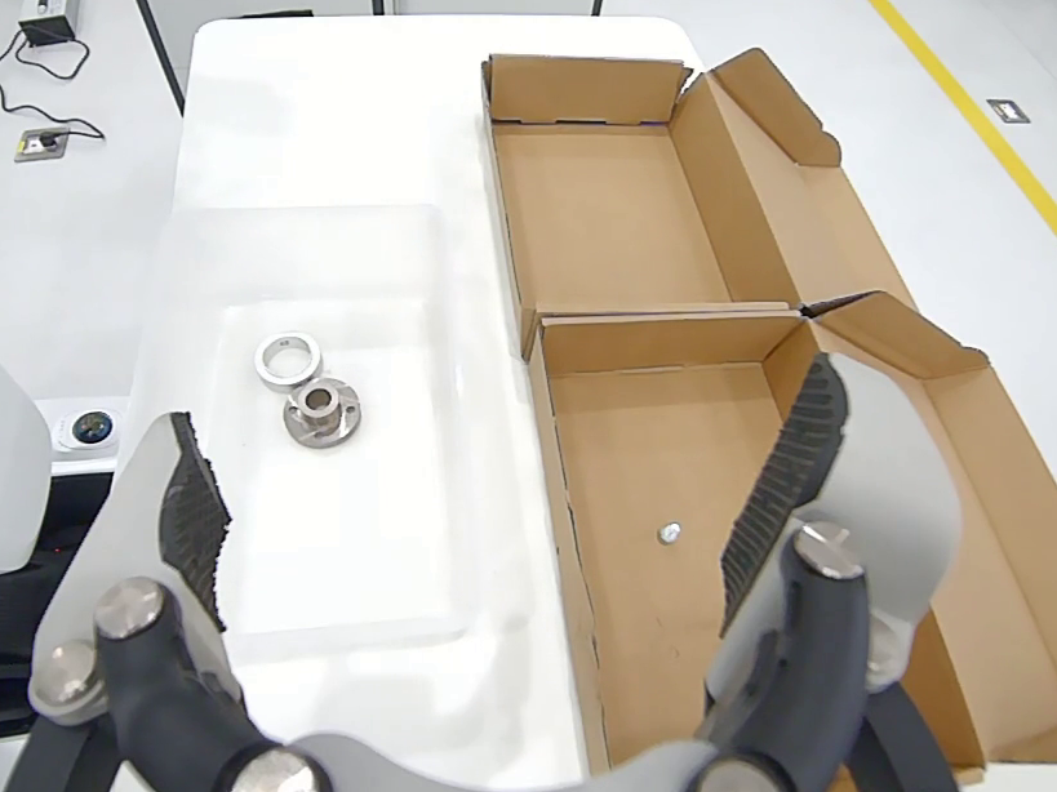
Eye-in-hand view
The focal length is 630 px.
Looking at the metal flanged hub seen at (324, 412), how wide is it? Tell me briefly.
Approximately 5.3 cm.

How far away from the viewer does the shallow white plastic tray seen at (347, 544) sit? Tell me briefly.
42.4 cm.

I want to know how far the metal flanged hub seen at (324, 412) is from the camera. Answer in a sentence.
Its depth is about 44.4 cm.

